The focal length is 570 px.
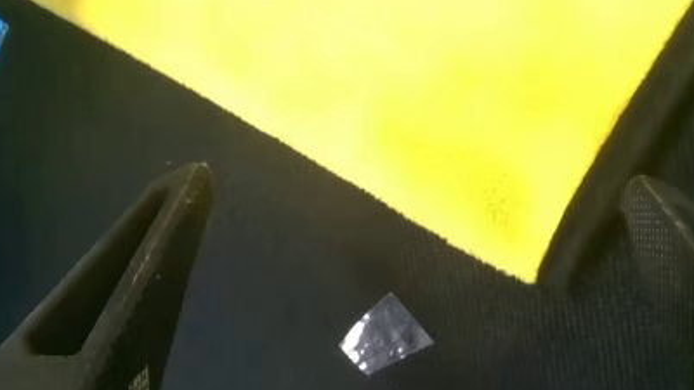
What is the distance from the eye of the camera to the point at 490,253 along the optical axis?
0.155 meters

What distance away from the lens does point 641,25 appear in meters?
0.134

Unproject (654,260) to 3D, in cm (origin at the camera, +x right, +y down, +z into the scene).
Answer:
(6.1, 1.3, 10.7)

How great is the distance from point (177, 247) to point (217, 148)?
97 mm

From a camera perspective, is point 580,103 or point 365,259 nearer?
point 580,103

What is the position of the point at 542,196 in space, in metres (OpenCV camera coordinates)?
(0.052, 0.001, 0.148)

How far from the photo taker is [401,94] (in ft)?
0.531

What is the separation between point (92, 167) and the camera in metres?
0.222

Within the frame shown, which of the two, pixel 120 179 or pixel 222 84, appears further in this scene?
pixel 120 179

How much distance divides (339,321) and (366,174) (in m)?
0.052

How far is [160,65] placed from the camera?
19.9cm

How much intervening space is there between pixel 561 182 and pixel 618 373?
0.057 metres

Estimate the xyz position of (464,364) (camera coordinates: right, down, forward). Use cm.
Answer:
(3.6, 5.2, 17.1)

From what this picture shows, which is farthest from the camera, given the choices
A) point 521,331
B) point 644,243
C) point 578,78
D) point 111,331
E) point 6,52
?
point 6,52

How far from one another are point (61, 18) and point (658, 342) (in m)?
0.231

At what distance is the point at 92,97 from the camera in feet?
0.711

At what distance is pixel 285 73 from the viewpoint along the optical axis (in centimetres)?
17.7

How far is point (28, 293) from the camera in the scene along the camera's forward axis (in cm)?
24.7

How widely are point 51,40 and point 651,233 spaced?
21.8 centimetres

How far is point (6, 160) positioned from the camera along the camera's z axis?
24.1 centimetres

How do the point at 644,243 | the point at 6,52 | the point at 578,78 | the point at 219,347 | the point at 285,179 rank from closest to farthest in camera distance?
the point at 644,243 < the point at 578,78 < the point at 285,179 < the point at 219,347 < the point at 6,52

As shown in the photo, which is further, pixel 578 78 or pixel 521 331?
pixel 521 331

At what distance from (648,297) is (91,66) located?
204 millimetres
